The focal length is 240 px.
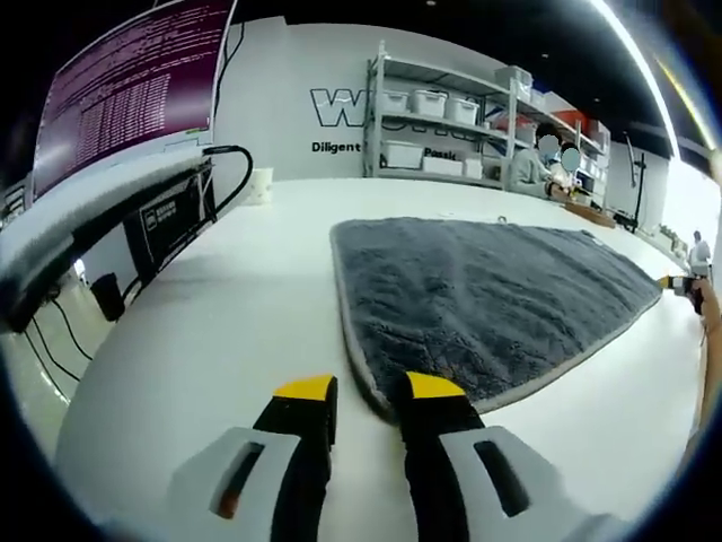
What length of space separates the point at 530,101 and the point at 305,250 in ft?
10.956

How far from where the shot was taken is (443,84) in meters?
2.043

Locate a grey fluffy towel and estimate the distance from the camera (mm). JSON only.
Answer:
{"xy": [485, 300], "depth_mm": 188}

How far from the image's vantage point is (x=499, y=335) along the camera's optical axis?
0.149 meters

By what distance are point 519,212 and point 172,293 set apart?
2.612 feet

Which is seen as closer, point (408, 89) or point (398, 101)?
point (398, 101)

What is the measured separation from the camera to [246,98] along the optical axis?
1.779 metres

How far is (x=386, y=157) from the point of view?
2192 mm

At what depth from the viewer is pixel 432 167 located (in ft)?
7.321

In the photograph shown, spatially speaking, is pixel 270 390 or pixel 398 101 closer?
pixel 270 390

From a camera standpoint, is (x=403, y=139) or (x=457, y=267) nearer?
(x=457, y=267)

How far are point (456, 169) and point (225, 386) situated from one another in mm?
2754

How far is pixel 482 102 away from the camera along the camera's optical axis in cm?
229.0

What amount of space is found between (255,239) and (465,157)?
2.810 m

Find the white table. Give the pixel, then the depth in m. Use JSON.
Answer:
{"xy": [225, 328], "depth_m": 0.155}

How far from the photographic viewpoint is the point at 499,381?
114 mm

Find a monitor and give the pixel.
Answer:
(124,90)

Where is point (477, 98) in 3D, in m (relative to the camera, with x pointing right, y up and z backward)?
(1.464, 2.238, -2.270)

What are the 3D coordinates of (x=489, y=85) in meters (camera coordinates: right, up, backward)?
(1.308, 1.960, -1.704)

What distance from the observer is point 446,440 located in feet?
0.191
